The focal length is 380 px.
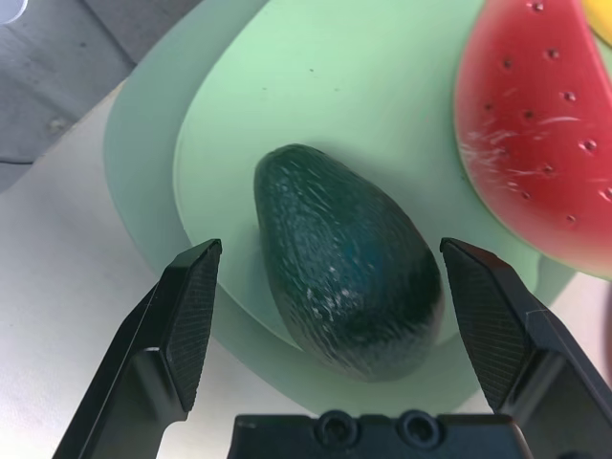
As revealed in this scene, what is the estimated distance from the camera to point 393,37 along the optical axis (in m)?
0.184

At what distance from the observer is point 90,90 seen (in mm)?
306

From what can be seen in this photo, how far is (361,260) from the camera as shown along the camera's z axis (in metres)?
0.118

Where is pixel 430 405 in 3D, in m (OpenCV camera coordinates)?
(0.059, 0.080, 0.169)

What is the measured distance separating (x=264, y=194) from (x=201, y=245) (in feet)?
0.102

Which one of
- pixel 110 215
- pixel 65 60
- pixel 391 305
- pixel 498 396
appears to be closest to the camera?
pixel 498 396

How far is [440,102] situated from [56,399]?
0.214 m

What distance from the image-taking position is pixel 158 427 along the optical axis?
0.085 meters

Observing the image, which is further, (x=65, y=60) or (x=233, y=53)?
(x=65, y=60)

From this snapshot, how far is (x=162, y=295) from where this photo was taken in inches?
3.61

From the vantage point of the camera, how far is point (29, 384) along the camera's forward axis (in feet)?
0.482

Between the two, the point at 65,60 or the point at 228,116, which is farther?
the point at 65,60

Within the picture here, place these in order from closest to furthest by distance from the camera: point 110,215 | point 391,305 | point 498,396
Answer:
point 498,396 → point 391,305 → point 110,215

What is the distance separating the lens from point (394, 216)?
131mm

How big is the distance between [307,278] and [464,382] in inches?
4.10

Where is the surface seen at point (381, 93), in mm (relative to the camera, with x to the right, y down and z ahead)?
(38, -65, 180)

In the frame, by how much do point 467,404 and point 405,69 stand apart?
6.35 inches

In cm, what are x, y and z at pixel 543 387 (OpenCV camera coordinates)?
(5.1, 3.3, 7.8)

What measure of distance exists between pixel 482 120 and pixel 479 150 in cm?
1.3

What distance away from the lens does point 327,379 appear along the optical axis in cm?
16.3

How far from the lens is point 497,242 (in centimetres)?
18.1

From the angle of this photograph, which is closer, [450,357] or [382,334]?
[382,334]

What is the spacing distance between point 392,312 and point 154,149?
11.6 centimetres
